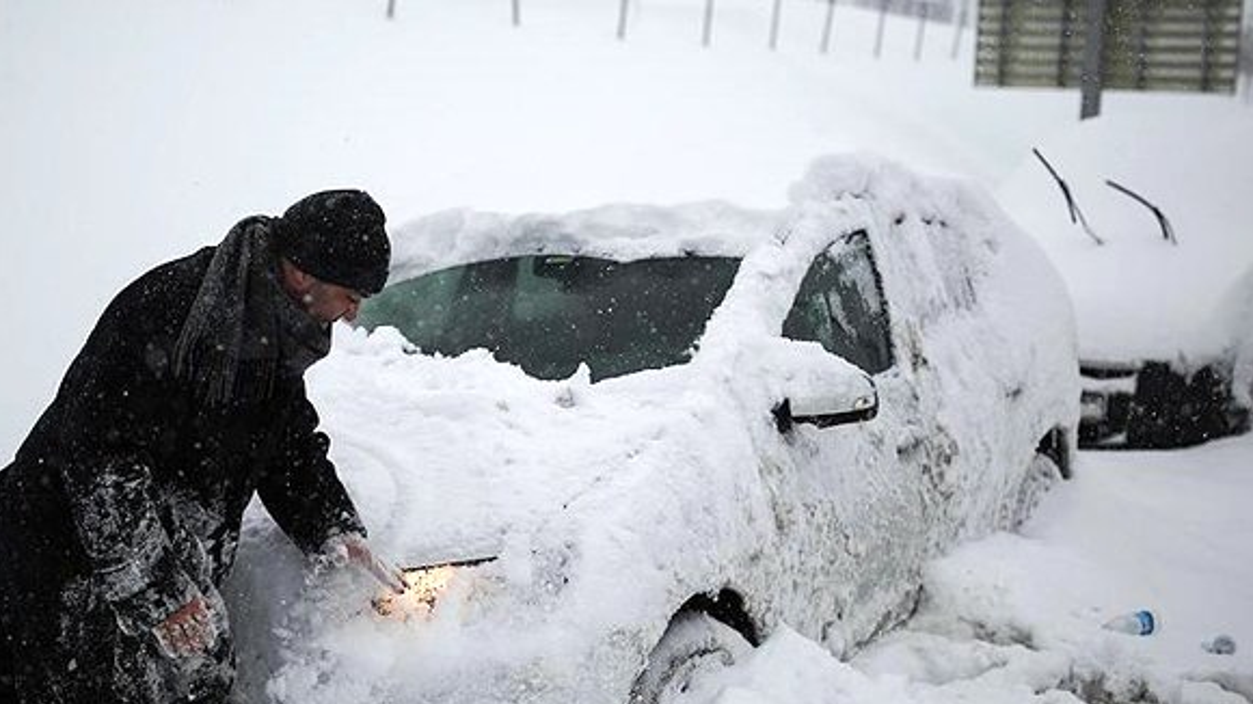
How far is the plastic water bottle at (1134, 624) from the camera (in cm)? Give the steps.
Opposite edges: (1105, 625), (1158, 625)
Actual size ≈ 19.1 cm
Apparent size = 1158 − 1105 = 53 px
Focal length ≈ 1210 px
Depth = focal length × actual size / apparent size = 1210 × 19.1 / 53 = 436.1 cm
